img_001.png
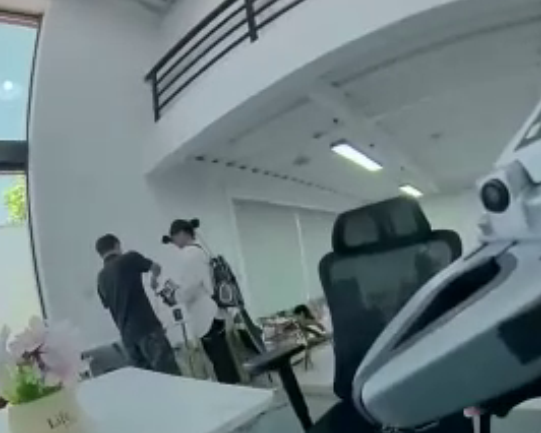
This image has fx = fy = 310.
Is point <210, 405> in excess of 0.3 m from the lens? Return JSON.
{"estimate": true}
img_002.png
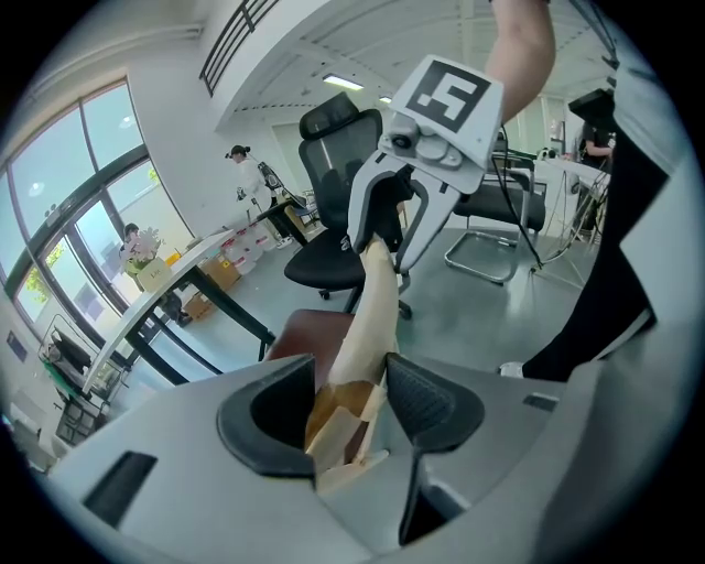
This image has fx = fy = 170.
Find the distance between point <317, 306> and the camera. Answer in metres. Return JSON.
{"estimate_m": 1.17}
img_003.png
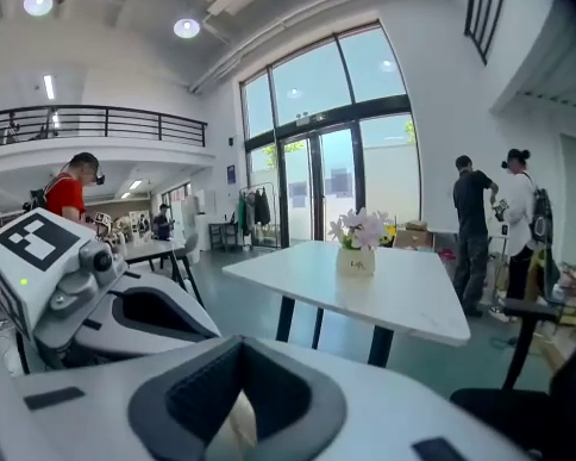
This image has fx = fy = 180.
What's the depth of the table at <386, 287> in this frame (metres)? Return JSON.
{"estimate_m": 0.44}
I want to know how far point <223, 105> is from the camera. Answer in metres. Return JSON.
{"estimate_m": 3.89}
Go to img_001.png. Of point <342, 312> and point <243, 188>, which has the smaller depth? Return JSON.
{"estimate": "point <342, 312>"}
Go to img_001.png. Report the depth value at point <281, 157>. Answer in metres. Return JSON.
{"estimate_m": 4.25}
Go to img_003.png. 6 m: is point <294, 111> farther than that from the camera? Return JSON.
{"estimate": false}
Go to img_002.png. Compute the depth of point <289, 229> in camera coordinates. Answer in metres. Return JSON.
{"estimate_m": 0.85}
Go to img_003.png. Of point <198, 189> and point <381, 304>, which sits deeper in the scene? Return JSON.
{"estimate": "point <198, 189>"}
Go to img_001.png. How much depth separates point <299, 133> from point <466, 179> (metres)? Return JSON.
{"estimate_m": 1.64}
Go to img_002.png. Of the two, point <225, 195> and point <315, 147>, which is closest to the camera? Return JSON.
{"estimate": "point <315, 147>"}
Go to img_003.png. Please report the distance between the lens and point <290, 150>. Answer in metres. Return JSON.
{"estimate_m": 3.64}
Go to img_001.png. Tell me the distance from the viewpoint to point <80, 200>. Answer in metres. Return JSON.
{"estimate_m": 2.85}
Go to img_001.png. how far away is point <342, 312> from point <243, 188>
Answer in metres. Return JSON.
{"estimate_m": 3.56}
